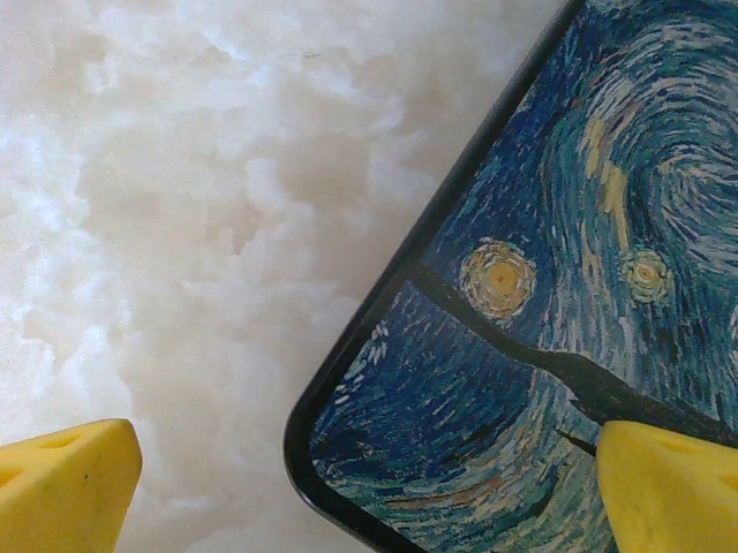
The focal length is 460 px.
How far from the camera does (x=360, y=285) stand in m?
0.181

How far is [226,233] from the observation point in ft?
0.585

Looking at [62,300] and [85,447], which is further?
[62,300]

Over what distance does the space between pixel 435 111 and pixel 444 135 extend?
0.040ft

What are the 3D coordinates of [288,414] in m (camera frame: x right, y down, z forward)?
(-0.027, 0.050, 0.169)

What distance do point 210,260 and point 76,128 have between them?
76 millimetres

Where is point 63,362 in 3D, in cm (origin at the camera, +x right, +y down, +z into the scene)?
(-10.7, 3.0, 16.2)

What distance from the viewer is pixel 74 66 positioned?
0.183 m

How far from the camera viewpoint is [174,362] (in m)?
0.167

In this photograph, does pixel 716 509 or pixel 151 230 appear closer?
pixel 716 509

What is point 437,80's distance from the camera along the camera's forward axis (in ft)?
0.670

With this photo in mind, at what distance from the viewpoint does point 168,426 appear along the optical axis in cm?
16.2

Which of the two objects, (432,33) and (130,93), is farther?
(432,33)

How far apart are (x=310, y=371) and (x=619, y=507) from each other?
0.110 m

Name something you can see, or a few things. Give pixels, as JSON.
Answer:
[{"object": "painted lid", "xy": [554, 288]}]

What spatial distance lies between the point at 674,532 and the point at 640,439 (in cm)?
1.5

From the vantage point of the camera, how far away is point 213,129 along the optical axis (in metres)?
0.186

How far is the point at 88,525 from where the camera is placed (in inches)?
3.13
